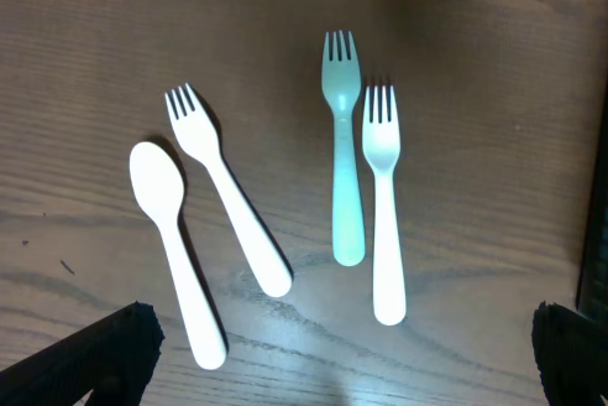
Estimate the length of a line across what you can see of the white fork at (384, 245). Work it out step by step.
Actual size ≈ 15.1 cm
Edges: (379, 105), (388, 324)
Apparent size = √((388 − 379)² + (324 − 105)²) = 219 px
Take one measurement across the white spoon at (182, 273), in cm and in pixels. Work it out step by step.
Actual size ≈ 16.1 cm
Edges: (145, 142), (210, 369)
Apparent size = √((210 − 145)² + (369 − 142)²) = 236 px
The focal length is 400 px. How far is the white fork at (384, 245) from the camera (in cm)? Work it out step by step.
Depth = focal length × actual size / apparent size = 400 × 15.1 / 219 = 27.6 cm
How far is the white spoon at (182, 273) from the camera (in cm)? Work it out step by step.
Depth = focal length × actual size / apparent size = 400 × 16.1 / 236 = 27.3 cm
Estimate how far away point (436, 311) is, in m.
0.281
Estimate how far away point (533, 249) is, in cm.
28.1
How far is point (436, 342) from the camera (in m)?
0.281
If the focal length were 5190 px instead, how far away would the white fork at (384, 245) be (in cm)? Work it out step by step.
Depth = focal length × actual size / apparent size = 5190 × 15.1 / 219 = 357.8 cm
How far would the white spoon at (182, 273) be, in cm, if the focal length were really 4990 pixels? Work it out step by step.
Depth = focal length × actual size / apparent size = 4990 × 16.1 / 236 = 340.4 cm
